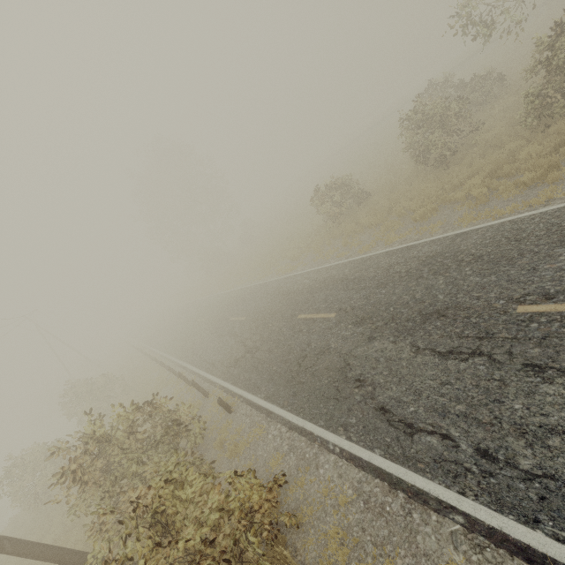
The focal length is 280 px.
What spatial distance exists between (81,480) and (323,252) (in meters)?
13.8

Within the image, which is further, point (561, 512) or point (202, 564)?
point (202, 564)

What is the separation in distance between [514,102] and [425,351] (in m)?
15.4

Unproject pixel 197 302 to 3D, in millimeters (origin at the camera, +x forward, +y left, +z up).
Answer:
(31562, 9518, -2219)

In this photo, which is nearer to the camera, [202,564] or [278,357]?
[202,564]

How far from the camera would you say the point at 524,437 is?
13.2 feet

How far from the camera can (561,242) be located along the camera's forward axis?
6.07 m

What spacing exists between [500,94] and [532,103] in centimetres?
781

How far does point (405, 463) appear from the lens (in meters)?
4.87

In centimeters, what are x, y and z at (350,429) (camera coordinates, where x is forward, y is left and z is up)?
(609, -148, -317)

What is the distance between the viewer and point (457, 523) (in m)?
3.96

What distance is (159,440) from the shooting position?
755cm

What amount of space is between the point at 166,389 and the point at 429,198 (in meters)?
17.2

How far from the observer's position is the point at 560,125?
9227 mm

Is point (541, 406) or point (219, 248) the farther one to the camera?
point (219, 248)

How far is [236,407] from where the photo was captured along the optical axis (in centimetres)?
1011

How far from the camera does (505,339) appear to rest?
206 inches

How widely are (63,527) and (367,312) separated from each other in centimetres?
1577

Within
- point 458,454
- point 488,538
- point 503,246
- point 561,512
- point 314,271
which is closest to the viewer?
point 561,512

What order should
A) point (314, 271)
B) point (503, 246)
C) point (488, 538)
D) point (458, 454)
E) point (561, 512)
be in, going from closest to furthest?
point (561, 512), point (488, 538), point (458, 454), point (503, 246), point (314, 271)

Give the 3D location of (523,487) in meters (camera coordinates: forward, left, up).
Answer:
(3.70, -3.15, -2.68)

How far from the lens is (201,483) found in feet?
15.7
